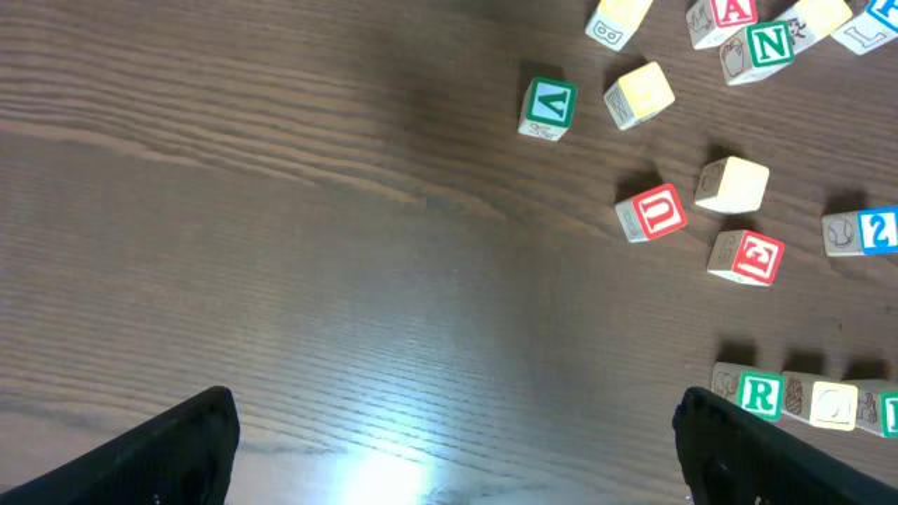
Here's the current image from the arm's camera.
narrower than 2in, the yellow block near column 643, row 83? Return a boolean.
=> True
